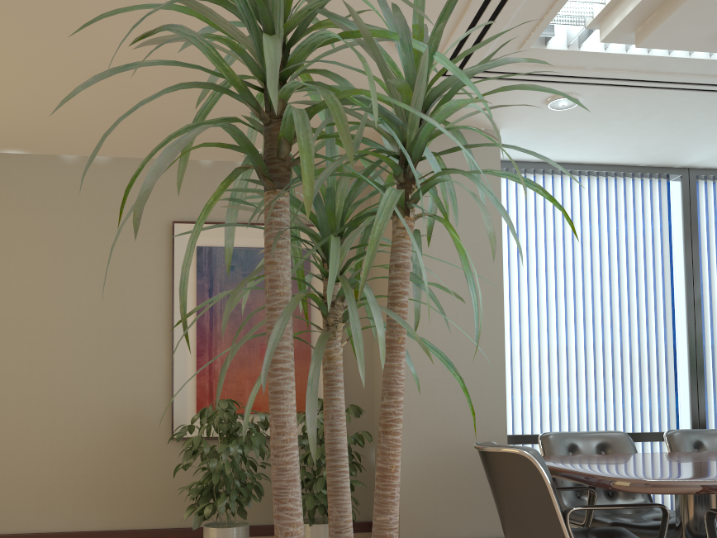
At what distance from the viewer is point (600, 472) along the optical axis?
2944 millimetres

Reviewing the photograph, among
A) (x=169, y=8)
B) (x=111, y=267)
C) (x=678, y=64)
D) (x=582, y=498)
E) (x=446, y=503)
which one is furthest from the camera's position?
(x=111, y=267)

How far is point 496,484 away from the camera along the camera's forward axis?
3.15 metres

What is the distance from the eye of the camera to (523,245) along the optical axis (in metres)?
6.21

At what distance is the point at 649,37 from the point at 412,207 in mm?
3058

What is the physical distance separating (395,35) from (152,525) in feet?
16.8

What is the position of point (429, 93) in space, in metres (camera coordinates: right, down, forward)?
(0.13, -0.31, 1.36)

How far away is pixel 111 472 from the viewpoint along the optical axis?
5508 millimetres

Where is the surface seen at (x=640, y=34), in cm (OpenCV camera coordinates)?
(143, -118, 389)

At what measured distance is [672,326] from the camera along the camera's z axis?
20.8 ft

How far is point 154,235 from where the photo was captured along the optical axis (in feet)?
19.4

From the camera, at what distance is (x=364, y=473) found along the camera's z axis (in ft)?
19.1

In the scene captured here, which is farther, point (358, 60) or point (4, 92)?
point (4, 92)

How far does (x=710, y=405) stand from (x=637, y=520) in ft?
9.23

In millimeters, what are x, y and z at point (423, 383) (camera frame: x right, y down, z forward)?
(458, 801, 5081)

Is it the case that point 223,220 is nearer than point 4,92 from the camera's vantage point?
No

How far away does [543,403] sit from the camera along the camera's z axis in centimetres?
598

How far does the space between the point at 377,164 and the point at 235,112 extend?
13.1 feet

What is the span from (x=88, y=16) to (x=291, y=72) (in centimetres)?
304

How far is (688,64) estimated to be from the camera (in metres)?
4.55

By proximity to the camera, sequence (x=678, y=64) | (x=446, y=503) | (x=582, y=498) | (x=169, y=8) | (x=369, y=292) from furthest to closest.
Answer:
(x=446, y=503)
(x=678, y=64)
(x=582, y=498)
(x=169, y=8)
(x=369, y=292)

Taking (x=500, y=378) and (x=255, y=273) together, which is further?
(x=500, y=378)

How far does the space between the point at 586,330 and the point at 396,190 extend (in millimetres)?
5343
